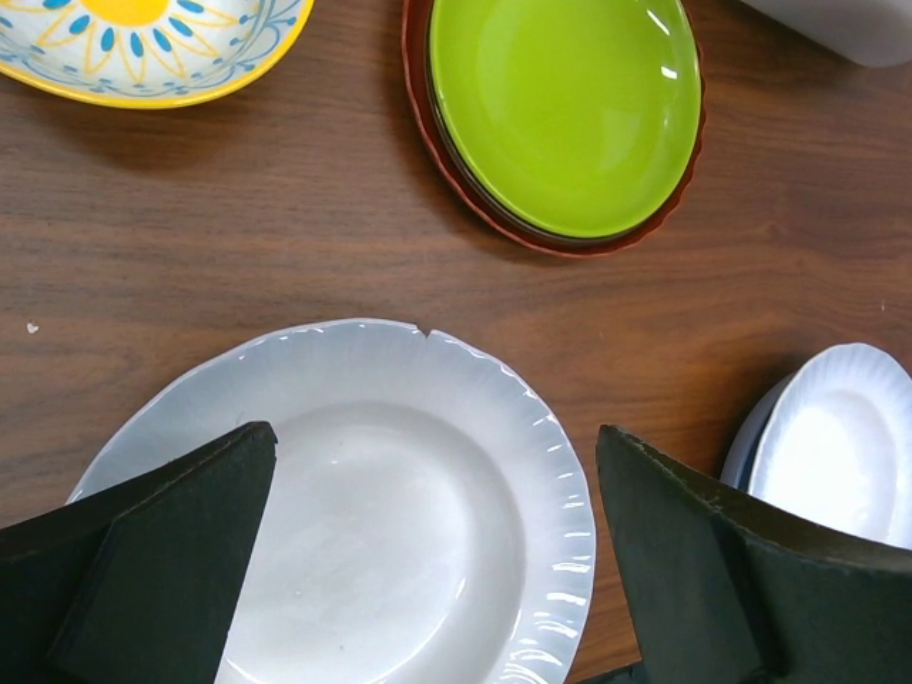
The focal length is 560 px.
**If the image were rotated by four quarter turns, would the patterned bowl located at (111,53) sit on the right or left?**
Left.

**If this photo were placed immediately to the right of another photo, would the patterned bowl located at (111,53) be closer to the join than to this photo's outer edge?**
Yes.

